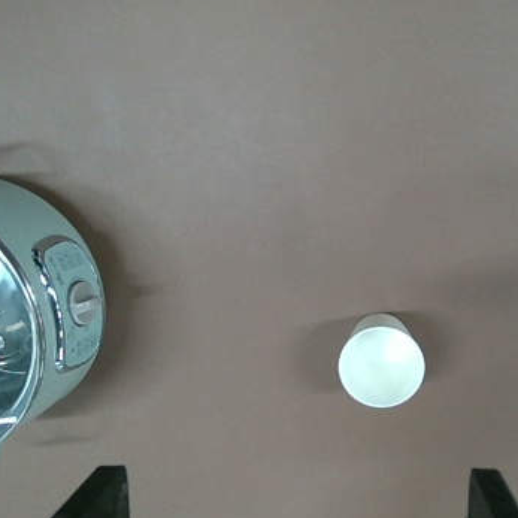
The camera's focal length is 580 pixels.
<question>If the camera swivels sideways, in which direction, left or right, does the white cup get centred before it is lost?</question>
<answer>Right.</answer>
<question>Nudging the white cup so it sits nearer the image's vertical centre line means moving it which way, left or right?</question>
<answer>Left.</answer>
